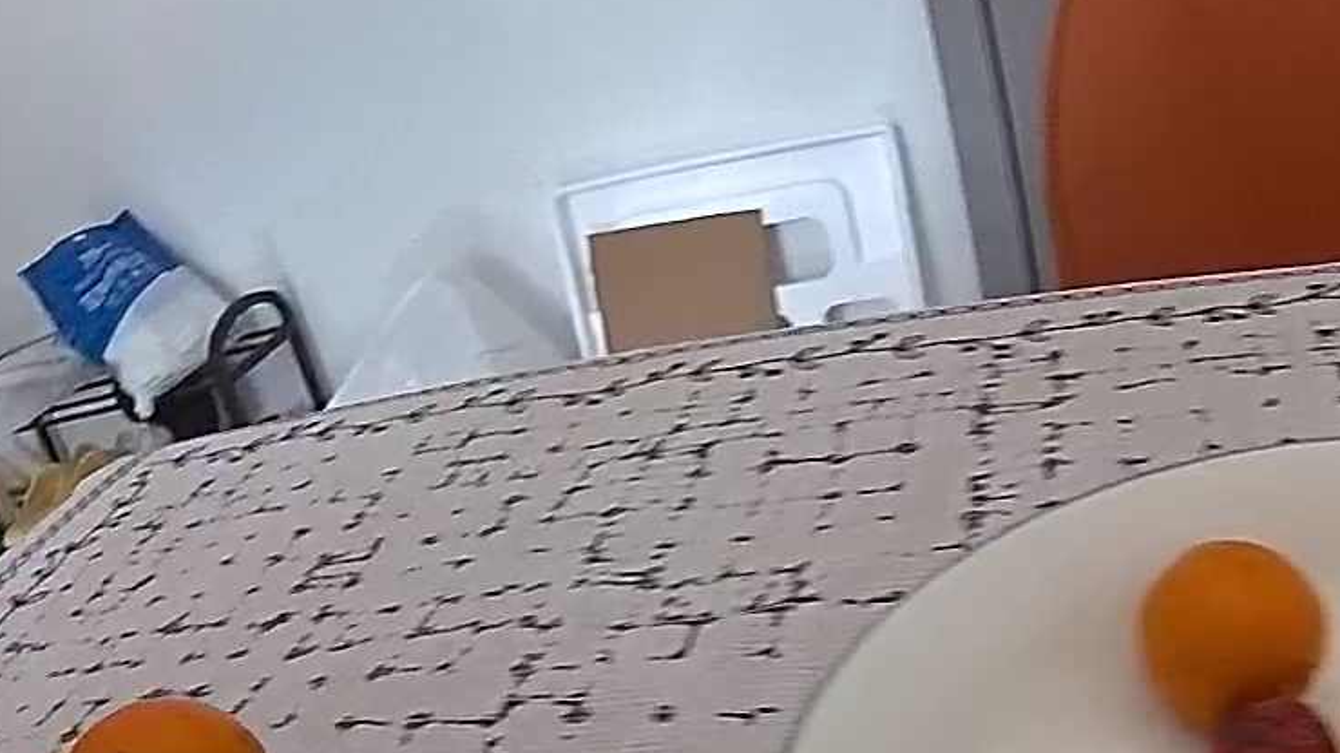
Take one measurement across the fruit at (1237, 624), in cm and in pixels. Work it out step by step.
Actual size ≈ 3.6 cm
Opposite edges: (1146, 666), (1313, 590)
Size in the image = √((1313 - 1146)² + (666 - 590)²) = 183 px
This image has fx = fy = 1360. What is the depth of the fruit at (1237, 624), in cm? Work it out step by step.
Depth = focal length · actual size / size in the image = 1360 · 3.6 / 183 = 26.8 cm
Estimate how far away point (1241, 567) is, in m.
0.250
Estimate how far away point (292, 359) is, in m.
1.951
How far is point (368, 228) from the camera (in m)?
1.868
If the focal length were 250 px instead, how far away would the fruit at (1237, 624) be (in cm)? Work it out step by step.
Depth = focal length · actual size / size in the image = 250 · 3.6 / 183 = 4.9 cm
